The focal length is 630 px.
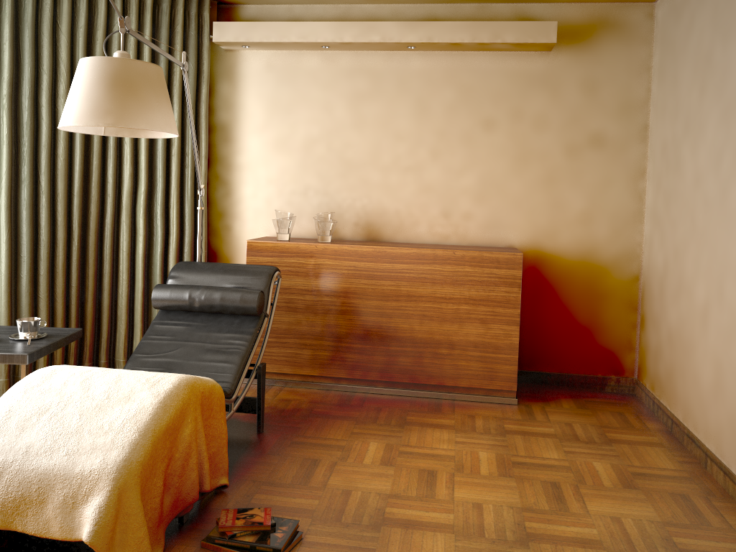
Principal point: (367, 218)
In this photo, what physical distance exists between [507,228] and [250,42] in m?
2.06

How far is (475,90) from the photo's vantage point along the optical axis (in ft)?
13.6

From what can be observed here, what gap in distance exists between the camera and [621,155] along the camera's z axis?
4031 mm

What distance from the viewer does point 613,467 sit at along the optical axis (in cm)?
289

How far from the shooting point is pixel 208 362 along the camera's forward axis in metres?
2.96

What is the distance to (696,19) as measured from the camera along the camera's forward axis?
3284 mm

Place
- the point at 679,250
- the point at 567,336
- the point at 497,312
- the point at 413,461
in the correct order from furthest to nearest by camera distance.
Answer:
1. the point at 567,336
2. the point at 497,312
3. the point at 679,250
4. the point at 413,461

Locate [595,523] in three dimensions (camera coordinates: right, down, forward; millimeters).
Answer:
(852, 1141, 2377)

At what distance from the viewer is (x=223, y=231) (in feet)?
14.5

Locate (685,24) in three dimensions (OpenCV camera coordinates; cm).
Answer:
(172, -105, 344)

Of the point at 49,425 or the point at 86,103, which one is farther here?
the point at 86,103

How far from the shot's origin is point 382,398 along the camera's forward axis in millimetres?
3767

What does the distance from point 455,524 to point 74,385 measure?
4.78 ft

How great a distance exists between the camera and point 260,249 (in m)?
3.92

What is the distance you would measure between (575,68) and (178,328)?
286cm

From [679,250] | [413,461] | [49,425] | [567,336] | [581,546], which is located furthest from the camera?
[567,336]

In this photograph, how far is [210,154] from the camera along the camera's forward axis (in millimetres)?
4407

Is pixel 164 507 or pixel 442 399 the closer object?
pixel 164 507

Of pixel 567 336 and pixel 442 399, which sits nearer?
pixel 442 399

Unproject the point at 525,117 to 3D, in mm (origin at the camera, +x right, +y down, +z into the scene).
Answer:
(1016, -656, 4107)

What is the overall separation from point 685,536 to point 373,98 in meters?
2.97

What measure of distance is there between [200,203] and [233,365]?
113 centimetres

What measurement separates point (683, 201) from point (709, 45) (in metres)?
0.80
